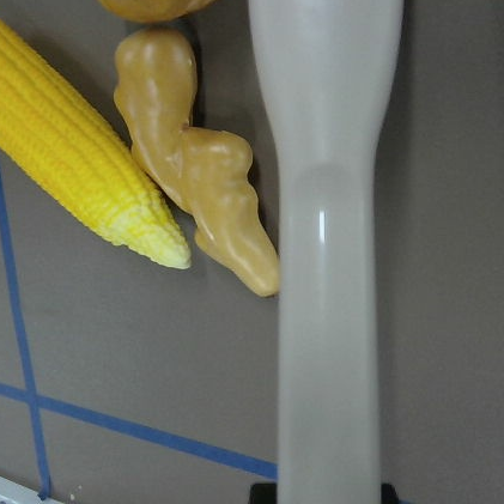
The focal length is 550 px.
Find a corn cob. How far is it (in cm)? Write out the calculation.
Position in the image: (14, 96)
Edges: (18, 163), (83, 99)
Size in the image = sqrt((83 - 18)^2 + (163 - 99)^2) = 91 px
True size: about 4.5 cm
Depth = focal length * true size / size in the image = 550 * 4.5 / 91 = 27.2 cm
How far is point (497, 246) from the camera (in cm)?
22.0
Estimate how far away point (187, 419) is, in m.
0.321
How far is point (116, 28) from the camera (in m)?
0.282
